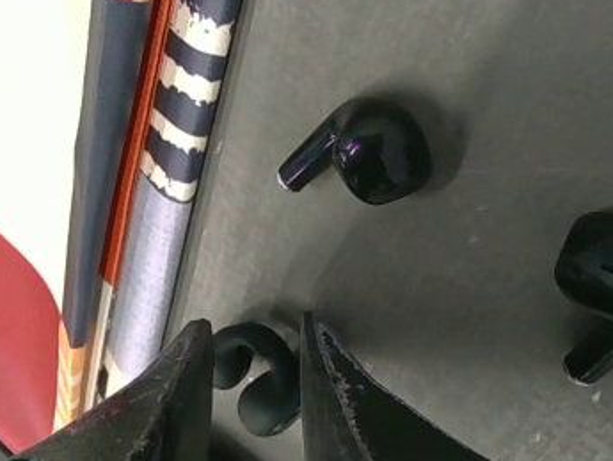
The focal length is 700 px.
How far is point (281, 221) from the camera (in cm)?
14.2
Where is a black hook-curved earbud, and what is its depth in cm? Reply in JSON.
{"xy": [269, 399], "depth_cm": 15.1}
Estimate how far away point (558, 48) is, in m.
0.099
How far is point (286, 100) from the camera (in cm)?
12.8
